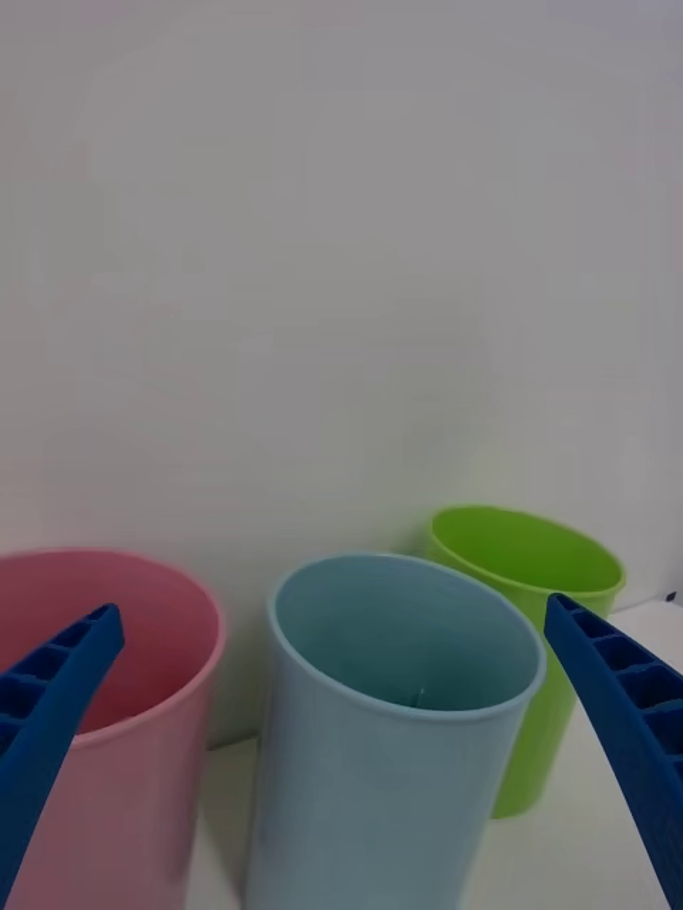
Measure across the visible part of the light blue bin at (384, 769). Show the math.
True size ≈ 13.5 cm
Edges: (265, 728), (512, 748)
Size in pixels = sqrt((512 - 265)^2 + (748 - 728)^2) = 248 px
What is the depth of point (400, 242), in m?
0.42
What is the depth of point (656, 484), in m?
0.71
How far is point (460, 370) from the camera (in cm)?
48.6
